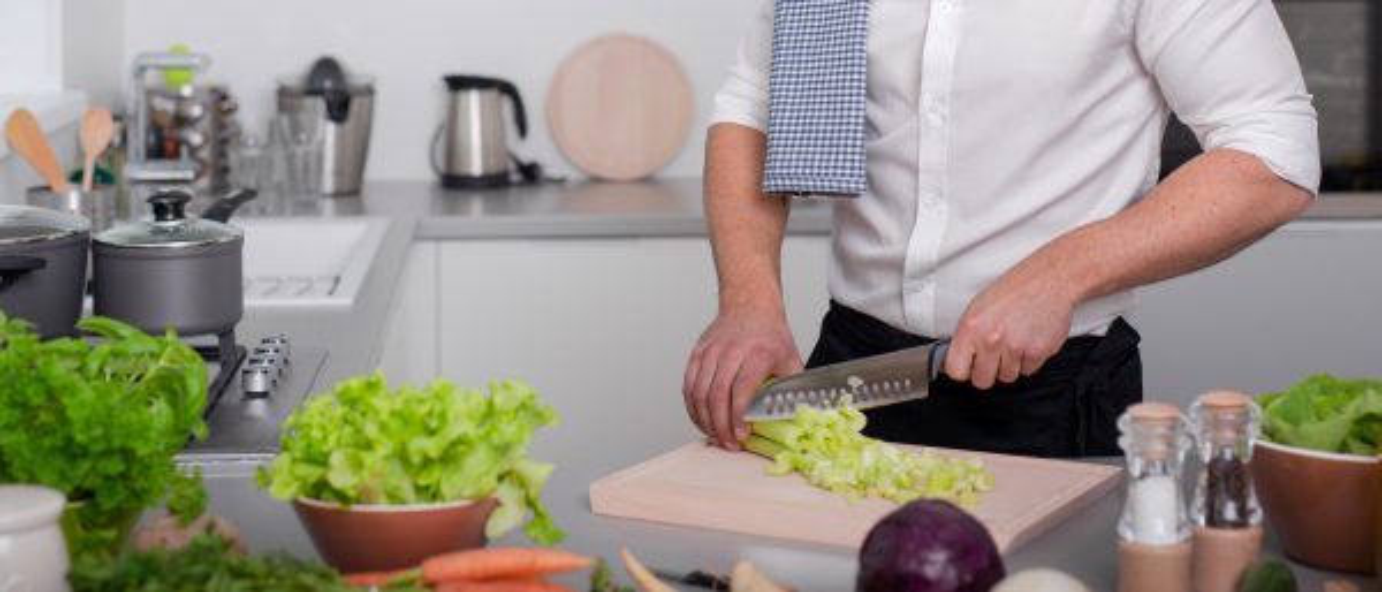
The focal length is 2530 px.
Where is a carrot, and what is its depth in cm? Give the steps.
Location: (500, 563)
Edges: (422, 567), (590, 558)
Apparent size = sqrt((590 - 422)^2 + (567 - 558)^2) = 168 px
Real size: about 14.1 cm
Distance = focal length * real size / apparent size = 2530 * 14.1 / 168 = 212.3 cm
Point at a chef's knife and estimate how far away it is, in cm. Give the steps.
Location: (853, 383)
Edges: (745, 411), (943, 360)
Apparent size = sqrt((943 - 745)^2 + (411 - 360)^2) = 204 px
Real size: about 22.2 cm
Distance = focal length * real size / apparent size = 2530 * 22.2 / 204 = 275.3 cm
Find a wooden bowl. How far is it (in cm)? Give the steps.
Location: (392, 530)
Edges: (309, 535), (482, 526)
Apparent size = sqrt((482 - 309)^2 + (535 - 526)^2) = 173 px
Real size: about 14.7 cm
Distance = focal length * real size / apparent size = 2530 * 14.7 / 173 = 215.0 cm
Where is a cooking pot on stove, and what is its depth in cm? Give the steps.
Location: (173, 268)
Edges: (93, 296), (243, 247)
Apparent size = sqrt((243 - 93)^2 + (296 - 247)^2) = 158 px
Real size: about 17.9 cm
Distance = focal length * real size / apparent size = 2530 * 17.9 / 158 = 286.6 cm
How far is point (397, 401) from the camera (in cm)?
215.3
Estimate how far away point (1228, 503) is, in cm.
219.9
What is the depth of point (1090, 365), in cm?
319.6
